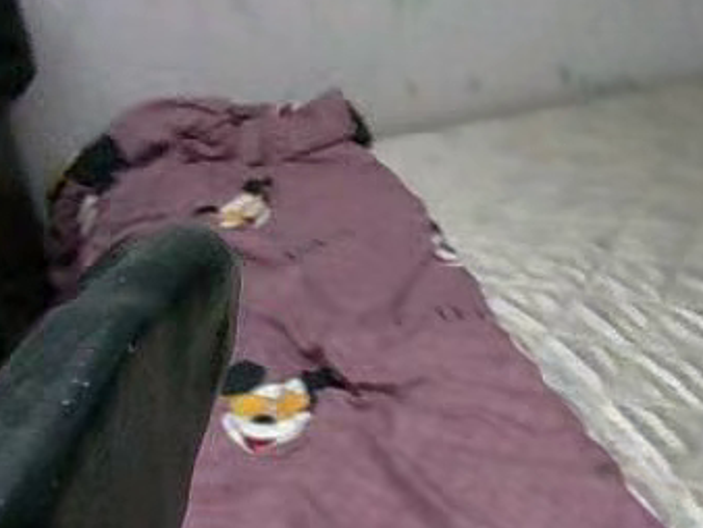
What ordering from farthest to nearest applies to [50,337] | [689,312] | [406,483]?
[689,312], [406,483], [50,337]

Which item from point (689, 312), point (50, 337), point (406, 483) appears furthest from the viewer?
point (689, 312)

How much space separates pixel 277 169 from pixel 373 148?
0.197 m

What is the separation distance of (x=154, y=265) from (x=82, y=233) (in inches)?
47.17

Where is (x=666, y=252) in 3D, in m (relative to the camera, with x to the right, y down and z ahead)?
(0.367, -0.013, 0.954)

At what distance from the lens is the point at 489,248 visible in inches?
40.32

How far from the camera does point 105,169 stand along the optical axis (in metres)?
1.296

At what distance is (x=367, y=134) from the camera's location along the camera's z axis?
139.3cm

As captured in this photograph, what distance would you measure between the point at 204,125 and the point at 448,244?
478 mm

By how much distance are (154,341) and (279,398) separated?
2.400ft

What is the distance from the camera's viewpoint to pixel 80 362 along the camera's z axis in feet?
0.229

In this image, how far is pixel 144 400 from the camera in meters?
0.076

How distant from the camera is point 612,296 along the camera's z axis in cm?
88.7

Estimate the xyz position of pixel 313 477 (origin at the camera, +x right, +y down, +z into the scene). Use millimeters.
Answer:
(-30, 171, 694)

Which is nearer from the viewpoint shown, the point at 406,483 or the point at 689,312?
the point at 406,483

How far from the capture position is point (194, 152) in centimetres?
130.1

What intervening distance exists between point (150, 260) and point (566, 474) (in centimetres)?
59.8

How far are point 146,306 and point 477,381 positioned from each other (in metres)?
0.698

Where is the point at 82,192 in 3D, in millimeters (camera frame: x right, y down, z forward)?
(-391, -106, 1289)

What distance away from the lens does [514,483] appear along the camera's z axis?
63.6 cm

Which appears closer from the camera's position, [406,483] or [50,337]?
[50,337]

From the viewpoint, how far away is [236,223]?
3.637 ft
